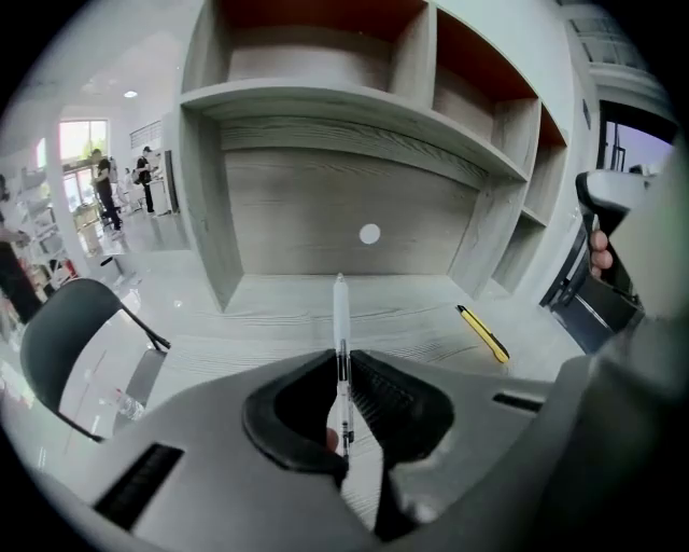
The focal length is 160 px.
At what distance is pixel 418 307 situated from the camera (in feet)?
1.147

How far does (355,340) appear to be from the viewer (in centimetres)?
26.6

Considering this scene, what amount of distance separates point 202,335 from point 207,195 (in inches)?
9.28

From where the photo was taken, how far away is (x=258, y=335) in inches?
9.75

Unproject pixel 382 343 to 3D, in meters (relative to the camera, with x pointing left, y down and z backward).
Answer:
(-0.068, 0.120, -0.264)

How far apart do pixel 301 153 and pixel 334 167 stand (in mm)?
66

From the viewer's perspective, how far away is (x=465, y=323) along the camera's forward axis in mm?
312

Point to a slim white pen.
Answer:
[341,314]

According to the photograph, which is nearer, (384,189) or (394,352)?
(394,352)

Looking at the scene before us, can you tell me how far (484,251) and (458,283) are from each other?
0.426 feet

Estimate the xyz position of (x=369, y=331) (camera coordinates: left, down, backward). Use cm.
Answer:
(-4.8, 10.5, -28.5)

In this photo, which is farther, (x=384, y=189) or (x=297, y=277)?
(x=297, y=277)

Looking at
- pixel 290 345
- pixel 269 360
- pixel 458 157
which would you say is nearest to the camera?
pixel 269 360

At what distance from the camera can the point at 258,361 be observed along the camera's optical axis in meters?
0.212

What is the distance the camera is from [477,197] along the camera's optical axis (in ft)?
1.143

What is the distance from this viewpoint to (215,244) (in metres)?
0.239

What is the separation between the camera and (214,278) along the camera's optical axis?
0.238 meters

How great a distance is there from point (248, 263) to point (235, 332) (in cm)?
17.8
